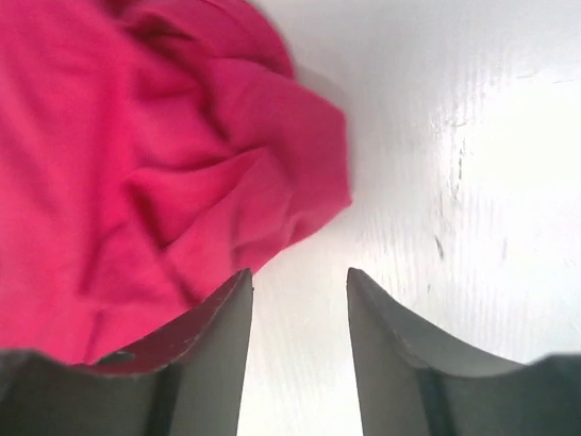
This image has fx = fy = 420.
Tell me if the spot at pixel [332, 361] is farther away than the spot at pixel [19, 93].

yes

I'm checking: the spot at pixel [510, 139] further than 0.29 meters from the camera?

no

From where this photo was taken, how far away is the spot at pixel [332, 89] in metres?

0.205

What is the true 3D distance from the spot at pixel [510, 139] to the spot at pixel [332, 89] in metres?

0.087

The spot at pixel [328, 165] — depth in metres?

0.203

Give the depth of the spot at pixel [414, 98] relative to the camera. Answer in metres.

0.197

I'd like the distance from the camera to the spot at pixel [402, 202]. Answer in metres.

0.215

